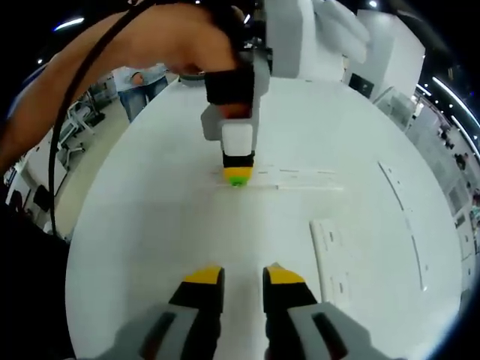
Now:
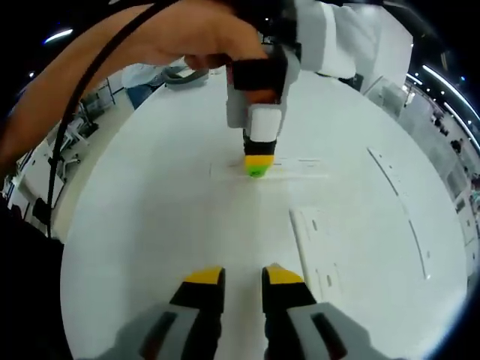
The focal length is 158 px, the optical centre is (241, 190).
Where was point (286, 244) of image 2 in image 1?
[305, 253]
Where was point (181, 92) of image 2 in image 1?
[192, 89]
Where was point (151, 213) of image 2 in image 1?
[170, 219]
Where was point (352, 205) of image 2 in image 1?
[363, 217]
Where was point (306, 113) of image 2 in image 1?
[320, 122]
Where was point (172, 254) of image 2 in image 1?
[195, 263]
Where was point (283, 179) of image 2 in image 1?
[303, 190]
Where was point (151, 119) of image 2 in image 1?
[165, 116]
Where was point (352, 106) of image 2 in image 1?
[361, 115]
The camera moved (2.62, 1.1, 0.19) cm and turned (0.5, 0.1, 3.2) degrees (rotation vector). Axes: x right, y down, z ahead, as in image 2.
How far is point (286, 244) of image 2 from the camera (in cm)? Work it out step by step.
Match in image 1: (305, 253)
Lens distortion: too large to triangulate
Depth ≈ 14.0 cm
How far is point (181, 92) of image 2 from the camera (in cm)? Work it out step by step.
Match in image 1: (192, 89)
Lens distortion: too large to triangulate
Depth ≈ 39.8 cm
